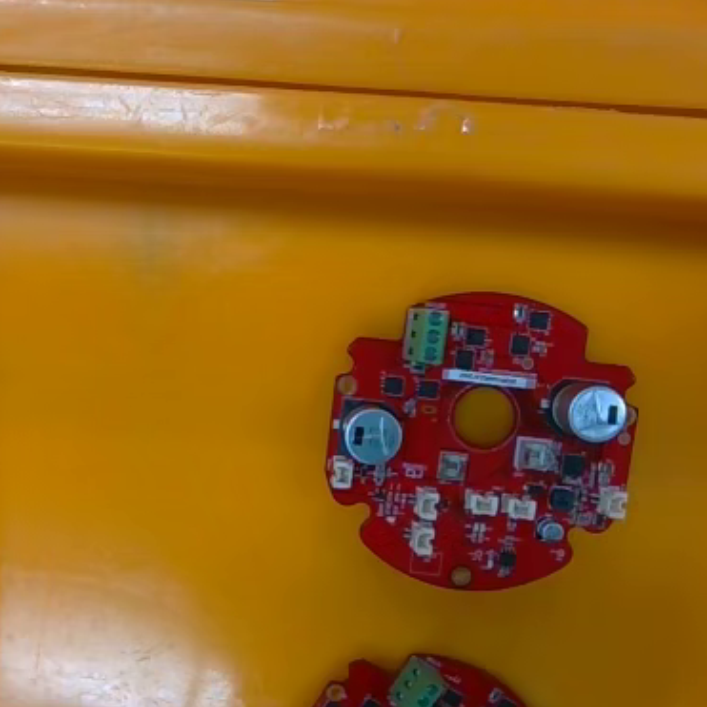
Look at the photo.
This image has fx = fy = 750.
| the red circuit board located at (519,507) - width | 91 millimeters |
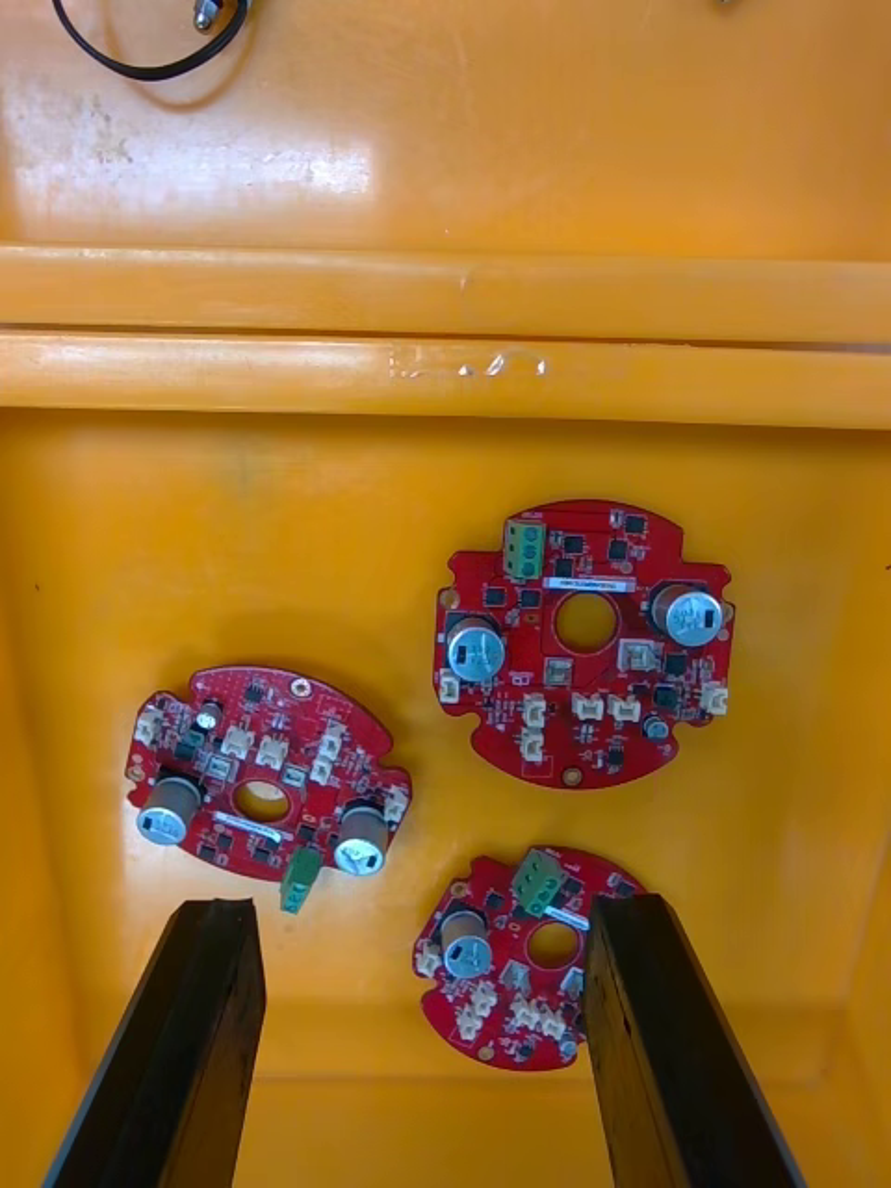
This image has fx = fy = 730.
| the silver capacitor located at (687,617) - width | 21 millimeters |
